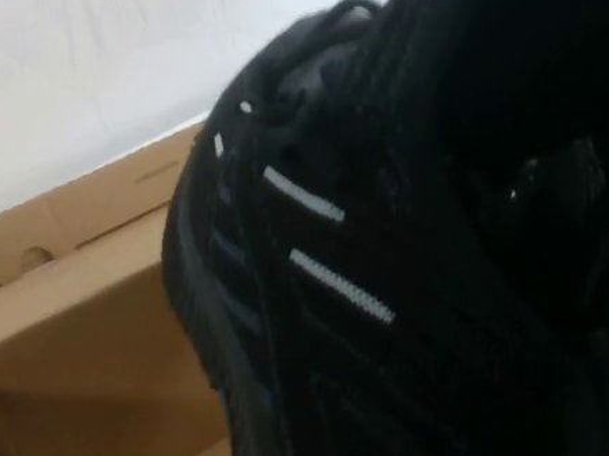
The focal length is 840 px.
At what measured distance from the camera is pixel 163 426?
0.405 m

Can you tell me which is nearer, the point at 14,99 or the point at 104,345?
the point at 104,345

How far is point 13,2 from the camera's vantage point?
530mm

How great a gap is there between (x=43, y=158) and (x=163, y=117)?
3.76 inches

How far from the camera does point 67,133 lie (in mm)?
603

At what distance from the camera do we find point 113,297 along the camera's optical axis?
0.353 meters

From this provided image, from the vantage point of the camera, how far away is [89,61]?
58.4 cm

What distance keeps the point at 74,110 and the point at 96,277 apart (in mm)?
266

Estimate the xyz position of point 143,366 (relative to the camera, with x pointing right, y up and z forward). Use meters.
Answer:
(-0.072, -0.062, 0.380)

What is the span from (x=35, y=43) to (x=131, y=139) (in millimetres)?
110

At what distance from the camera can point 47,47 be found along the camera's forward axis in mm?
560

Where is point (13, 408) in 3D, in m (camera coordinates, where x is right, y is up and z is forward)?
(-0.120, -0.074, 0.352)

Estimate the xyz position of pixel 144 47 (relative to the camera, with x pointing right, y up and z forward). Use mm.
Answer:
(-114, 129, 606)

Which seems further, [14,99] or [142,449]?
[14,99]

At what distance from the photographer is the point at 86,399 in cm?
37.1

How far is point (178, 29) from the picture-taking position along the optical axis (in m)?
0.615

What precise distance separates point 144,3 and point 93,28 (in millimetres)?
40

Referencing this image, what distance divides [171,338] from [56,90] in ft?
0.882

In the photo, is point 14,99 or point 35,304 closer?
point 35,304

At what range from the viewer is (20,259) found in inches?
20.40

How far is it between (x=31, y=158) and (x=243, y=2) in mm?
195
